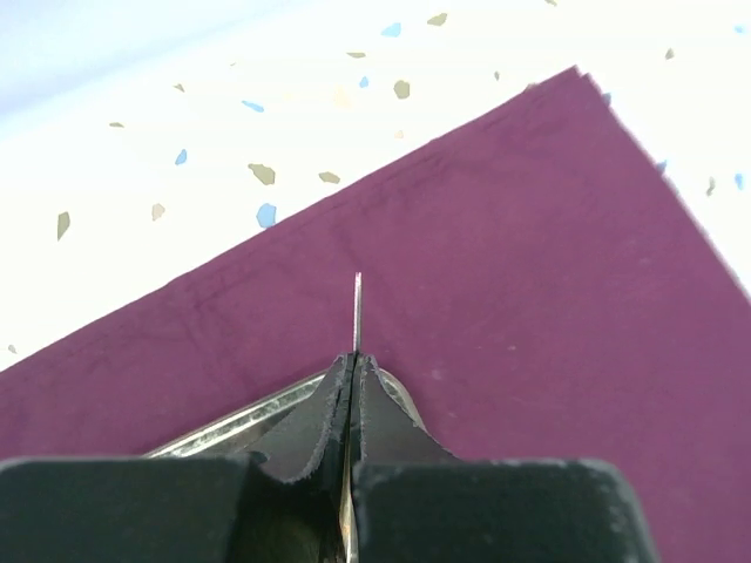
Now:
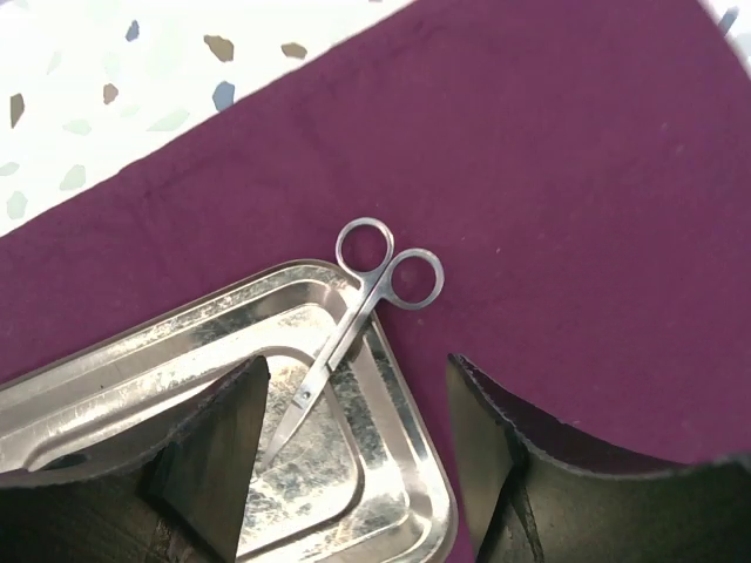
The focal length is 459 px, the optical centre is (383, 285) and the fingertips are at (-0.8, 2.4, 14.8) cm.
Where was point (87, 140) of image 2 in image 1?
[134, 254]
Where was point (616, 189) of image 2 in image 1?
[603, 292]
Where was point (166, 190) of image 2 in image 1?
[213, 301]
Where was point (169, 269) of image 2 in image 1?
[217, 375]
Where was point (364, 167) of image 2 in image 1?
[396, 278]
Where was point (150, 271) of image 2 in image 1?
[198, 378]
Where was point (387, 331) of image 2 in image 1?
[427, 423]
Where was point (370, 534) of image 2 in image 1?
out of view
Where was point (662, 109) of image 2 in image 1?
[629, 228]
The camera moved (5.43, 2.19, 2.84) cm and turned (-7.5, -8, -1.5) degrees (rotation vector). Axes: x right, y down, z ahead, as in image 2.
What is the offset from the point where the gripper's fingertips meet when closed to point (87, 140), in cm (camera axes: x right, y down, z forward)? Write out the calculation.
Match in image 1: (134, 254)
Lens distortion: small
With the camera's turn undone = (134, 254) rotated by (7.5, 8, 1.5) degrees = (210, 191)
Disparity in x = 210 - 87 = 123 px
Pixels from centre = 210 - 383 = -173 px
Depth = (focal length · move right - pixels from centre · move ahead) / disparity = (459 · 5.43 - (-173) · 2.84) / 123 = (2492.37 - (-491.32)) / 123 = 2983.69 / 123 = 24.3 cm
Right of the camera ≈ -15.9 cm
Down from the camera ≈ -7.8 cm
Offset = (right, down, depth) - fingertips = (-15.9, -7.8, 24.3) - (-0.8, 2.4, 14.8) = (-15.1, -10.2, 9.5) cm
Between the fingers? no
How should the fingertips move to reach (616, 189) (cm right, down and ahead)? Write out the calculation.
Match in image 1: (603, 292)
Lens distortion: small
With the camera's turn undone = (603, 292) rotated by (7.5, 8, 1.5) degrees = (690, 237)
Disparity in x = 690 - 616 = 74 px
Pixels from centre = 690 - 383 = 307 px
Depth = (focal length · move right - pixels from centre · move ahead) / disparity = (459 · 5.43 - 307 · 2.84) / 74 = (2492.37 - 871.88) / 74 = 1620.49 / 74 = 21.9 cm
Right of the camera ≈ 11.3 cm
Down from the camera ≈ -4.6 cm
Offset = (right, down, depth) - fingertips = (11.3, -4.6, 21.9) - (-0.8, 2.4, 14.8) = (12.1, -7.0, 7.1) cm
Between the fingers? no
